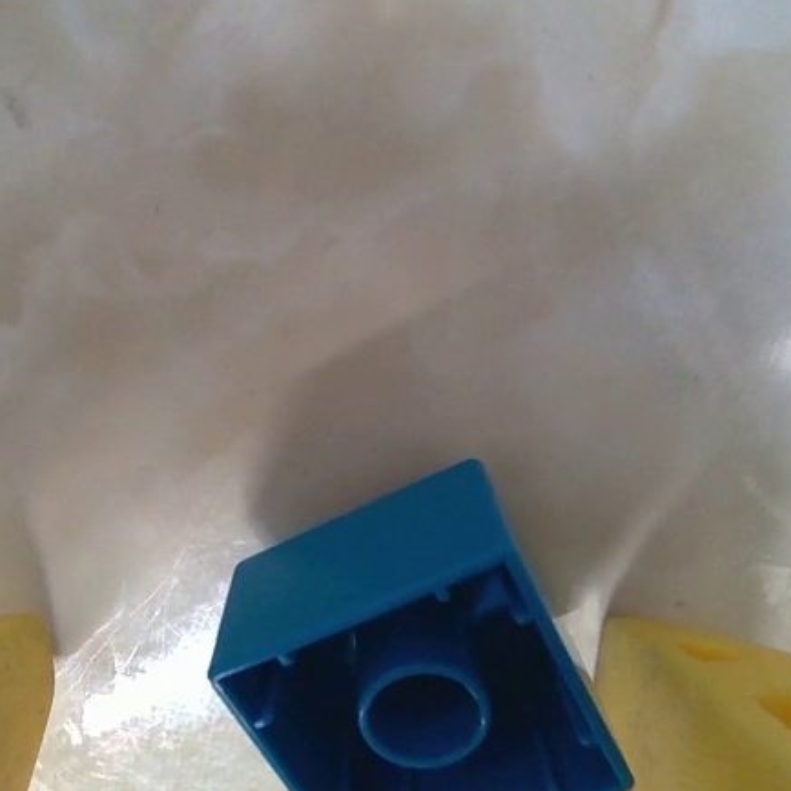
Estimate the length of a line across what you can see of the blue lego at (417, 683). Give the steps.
Actual size ≈ 3.1 cm
Endpoints: (266, 756), (551, 619)
Apparent size = √((551 − 266)² + (756 − 619)²) = 316 px
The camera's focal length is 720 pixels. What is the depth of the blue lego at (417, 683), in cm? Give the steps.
Depth = focal length × actual size / apparent size = 720 × 3.1 / 316 = 7.1 cm
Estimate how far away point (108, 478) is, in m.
0.087
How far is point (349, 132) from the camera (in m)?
0.073
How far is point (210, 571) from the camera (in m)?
0.091
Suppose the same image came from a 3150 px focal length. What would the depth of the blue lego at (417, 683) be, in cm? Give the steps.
Depth = focal length × actual size / apparent size = 3150 × 3.1 / 316 = 30.9 cm
